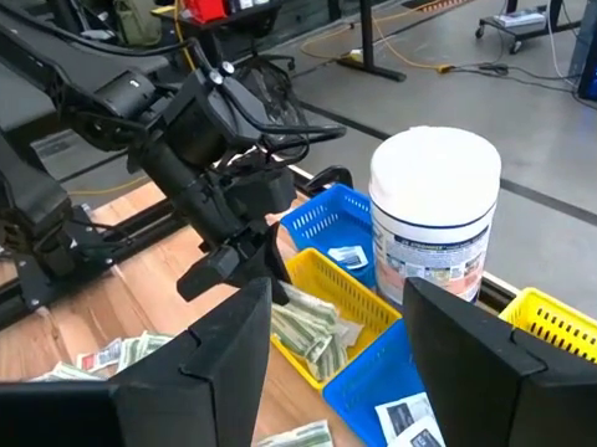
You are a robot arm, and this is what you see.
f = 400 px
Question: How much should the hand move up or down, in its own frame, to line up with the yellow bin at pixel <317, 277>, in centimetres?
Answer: down: 18.6

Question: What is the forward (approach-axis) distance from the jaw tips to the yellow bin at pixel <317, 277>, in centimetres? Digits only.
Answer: 35.3

